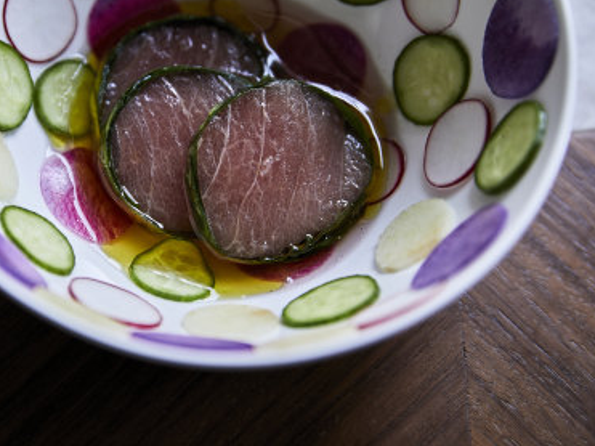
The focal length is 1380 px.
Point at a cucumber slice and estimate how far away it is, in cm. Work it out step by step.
Position in the image: (512, 148)
Opposite edges: (483, 191), (539, 103)
Span in the image = √((539 - 483)² + (191 - 103)²) = 104 px
True span ≈ 2.8 cm
Depth = focal length × true span / span in the image = 1380 × 2.8 / 104 = 37.2 cm
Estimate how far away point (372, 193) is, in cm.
42.6
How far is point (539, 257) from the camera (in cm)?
41.7
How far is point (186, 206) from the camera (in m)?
0.434
